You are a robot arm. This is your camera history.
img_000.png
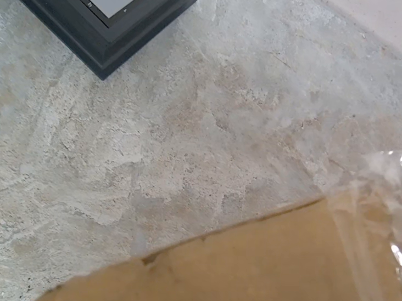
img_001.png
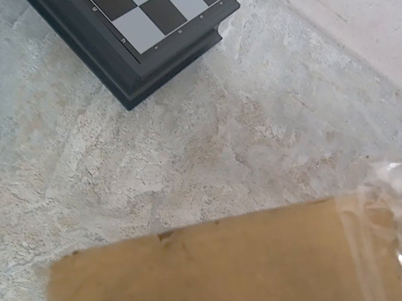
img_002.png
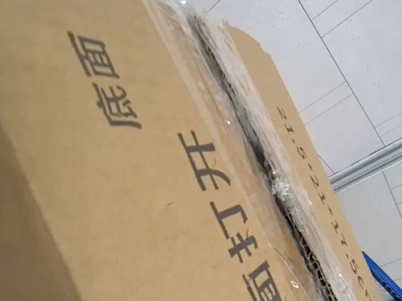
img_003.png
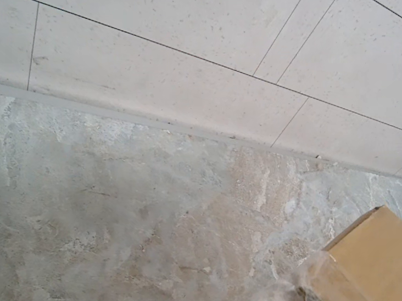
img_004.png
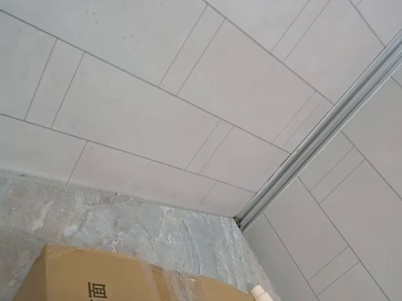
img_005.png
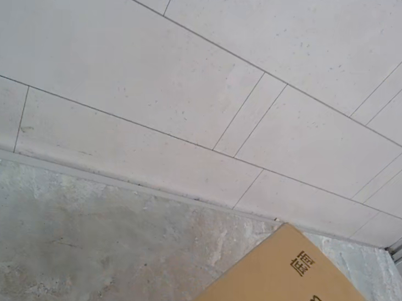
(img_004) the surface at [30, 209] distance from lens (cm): 52.4
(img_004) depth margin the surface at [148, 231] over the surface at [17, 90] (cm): 12.5
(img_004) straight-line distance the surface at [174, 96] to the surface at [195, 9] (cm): 12.8
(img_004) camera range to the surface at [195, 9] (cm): 56.3
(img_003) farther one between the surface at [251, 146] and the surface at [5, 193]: surface at [251, 146]
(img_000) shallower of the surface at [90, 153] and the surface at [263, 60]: surface at [90, 153]
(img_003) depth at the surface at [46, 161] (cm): 34.2
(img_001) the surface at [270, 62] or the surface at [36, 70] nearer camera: surface at [36, 70]
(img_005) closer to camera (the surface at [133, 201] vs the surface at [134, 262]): surface at [134, 262]
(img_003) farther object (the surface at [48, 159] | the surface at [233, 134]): surface at [233, 134]
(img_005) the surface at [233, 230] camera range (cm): 54.8
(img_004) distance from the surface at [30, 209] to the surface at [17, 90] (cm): 15.0
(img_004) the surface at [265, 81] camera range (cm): 70.0
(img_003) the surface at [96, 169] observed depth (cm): 36.1
